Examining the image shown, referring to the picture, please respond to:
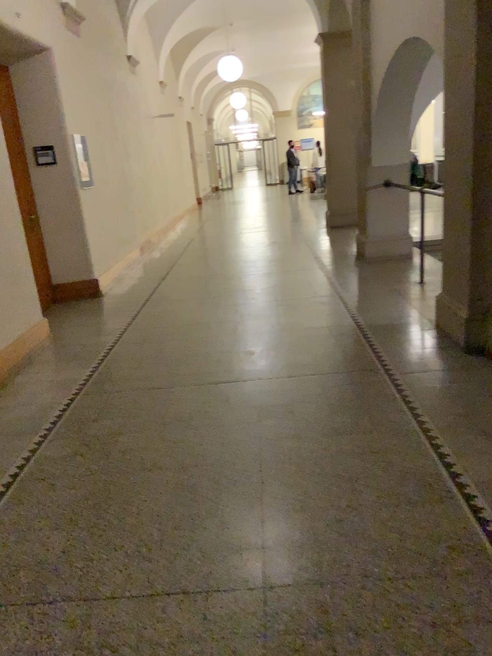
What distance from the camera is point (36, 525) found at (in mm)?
2314

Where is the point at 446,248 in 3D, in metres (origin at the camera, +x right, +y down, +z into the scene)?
(1.43, -0.51, 3.86)

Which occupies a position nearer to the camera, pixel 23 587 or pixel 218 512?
pixel 23 587

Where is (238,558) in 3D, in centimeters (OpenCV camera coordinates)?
(-2, 88, 200)

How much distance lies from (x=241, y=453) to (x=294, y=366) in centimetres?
115

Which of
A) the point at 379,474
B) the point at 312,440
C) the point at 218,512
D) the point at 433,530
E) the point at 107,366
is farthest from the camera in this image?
the point at 107,366

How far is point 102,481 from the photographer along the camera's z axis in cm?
258

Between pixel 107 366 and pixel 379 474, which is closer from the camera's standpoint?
pixel 379 474

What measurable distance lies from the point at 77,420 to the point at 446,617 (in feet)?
7.54

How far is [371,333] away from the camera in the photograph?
4.21 meters

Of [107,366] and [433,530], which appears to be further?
[107,366]

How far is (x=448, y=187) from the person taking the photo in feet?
12.2

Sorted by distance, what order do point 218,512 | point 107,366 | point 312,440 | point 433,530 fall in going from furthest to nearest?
point 107,366
point 312,440
point 218,512
point 433,530

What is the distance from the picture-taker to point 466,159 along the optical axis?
3541 millimetres

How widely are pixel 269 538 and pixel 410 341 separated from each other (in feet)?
7.55

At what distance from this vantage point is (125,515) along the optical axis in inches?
91.4

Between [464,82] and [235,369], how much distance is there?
238cm

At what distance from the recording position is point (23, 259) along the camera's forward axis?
4.43 metres

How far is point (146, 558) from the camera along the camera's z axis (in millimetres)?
2053

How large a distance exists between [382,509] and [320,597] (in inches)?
20.5

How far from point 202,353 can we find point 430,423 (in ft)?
6.16

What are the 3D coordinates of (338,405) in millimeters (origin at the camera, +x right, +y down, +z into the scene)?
(537, 484, 3121)

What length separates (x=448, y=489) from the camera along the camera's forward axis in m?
2.26
